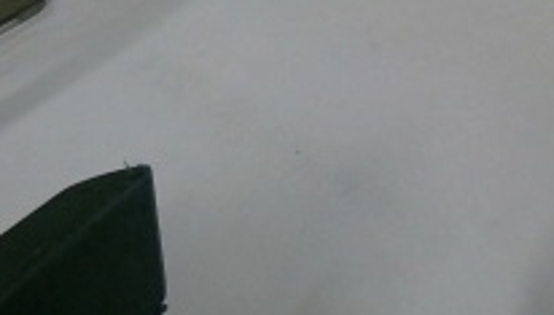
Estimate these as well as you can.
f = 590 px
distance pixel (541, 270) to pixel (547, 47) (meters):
0.09
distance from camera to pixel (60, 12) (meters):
0.20
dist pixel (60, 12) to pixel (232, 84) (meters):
0.06
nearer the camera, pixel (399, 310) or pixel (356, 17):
pixel (399, 310)
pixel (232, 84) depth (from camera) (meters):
0.18
